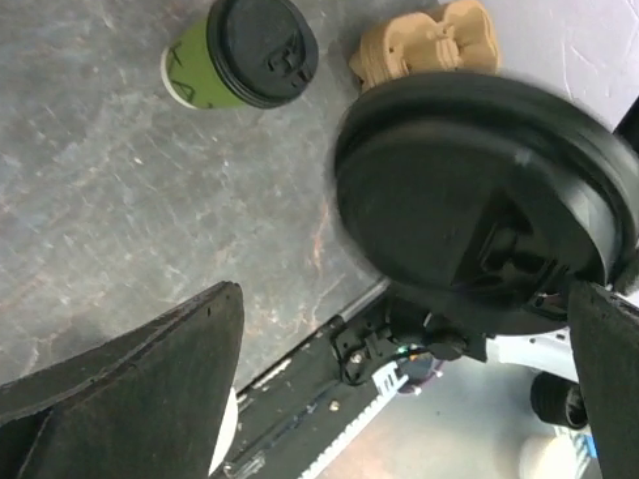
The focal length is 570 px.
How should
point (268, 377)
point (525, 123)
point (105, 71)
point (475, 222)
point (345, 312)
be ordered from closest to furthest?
point (525, 123), point (475, 222), point (105, 71), point (268, 377), point (345, 312)

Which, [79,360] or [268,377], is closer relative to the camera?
[79,360]

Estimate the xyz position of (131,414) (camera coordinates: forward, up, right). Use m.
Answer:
(0.095, -0.027, -0.029)

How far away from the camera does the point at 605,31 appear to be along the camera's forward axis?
637mm

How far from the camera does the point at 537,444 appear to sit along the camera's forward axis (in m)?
0.843

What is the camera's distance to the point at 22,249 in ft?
1.422

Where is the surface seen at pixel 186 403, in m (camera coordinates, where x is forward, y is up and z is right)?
(0.115, -0.032, -0.025)

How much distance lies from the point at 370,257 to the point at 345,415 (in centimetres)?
49.2

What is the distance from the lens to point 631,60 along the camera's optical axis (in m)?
0.631

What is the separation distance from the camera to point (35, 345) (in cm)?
43.9

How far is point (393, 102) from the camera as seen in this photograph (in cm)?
12.7

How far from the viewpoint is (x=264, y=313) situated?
1.845 feet

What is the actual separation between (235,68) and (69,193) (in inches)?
6.23

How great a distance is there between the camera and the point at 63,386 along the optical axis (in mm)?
88

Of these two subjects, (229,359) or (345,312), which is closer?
(229,359)

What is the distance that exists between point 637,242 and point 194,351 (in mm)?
112

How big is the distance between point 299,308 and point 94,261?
0.203m

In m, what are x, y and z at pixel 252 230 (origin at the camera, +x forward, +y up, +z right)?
(0.553, 0.009, -0.060)

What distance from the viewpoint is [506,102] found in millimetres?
117

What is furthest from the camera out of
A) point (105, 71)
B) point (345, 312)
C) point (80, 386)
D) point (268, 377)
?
point (345, 312)

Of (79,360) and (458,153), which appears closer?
(79,360)

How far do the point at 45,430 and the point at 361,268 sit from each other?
57.4 centimetres

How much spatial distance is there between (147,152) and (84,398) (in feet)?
1.406
